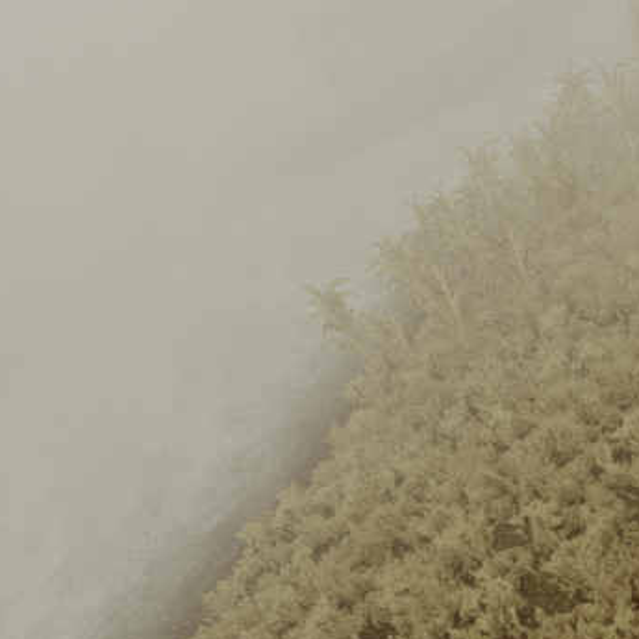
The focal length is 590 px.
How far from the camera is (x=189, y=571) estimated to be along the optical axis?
10221 mm

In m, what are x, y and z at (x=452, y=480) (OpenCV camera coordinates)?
(1.74, 2.10, 7.30)

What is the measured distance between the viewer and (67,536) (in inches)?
598

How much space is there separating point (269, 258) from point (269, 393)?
37.9ft

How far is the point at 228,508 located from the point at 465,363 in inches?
208

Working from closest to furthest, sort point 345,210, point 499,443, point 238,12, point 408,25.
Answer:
point 499,443 < point 345,210 < point 408,25 < point 238,12

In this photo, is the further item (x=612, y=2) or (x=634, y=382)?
(x=612, y=2)

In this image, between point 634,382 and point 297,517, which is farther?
point 297,517

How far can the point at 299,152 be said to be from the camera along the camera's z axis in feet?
104

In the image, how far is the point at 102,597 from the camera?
11.5m

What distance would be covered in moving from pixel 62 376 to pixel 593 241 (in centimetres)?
2874

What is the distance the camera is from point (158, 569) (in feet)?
36.0

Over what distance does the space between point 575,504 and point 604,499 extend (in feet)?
1.06

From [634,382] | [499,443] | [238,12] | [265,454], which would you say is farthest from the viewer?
[238,12]

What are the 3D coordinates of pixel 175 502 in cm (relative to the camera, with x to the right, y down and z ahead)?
(-308, 403, 1285)

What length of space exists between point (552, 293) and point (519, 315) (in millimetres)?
815

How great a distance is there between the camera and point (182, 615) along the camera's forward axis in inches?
365

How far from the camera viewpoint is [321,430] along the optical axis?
37.1ft

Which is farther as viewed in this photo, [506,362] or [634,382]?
[506,362]
